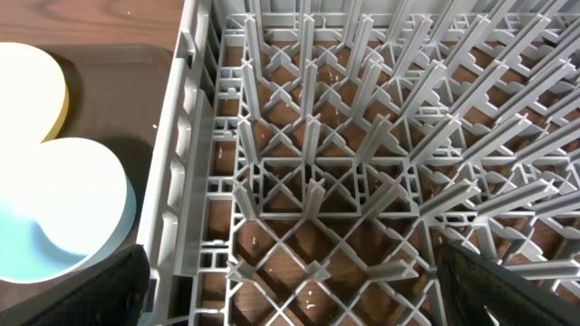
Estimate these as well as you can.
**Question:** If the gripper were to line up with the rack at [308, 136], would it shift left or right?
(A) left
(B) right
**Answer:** B

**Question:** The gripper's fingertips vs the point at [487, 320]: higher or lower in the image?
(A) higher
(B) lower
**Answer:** A

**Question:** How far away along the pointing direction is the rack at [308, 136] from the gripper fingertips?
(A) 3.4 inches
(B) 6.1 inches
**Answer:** B

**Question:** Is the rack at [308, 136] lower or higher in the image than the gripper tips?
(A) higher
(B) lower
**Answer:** A

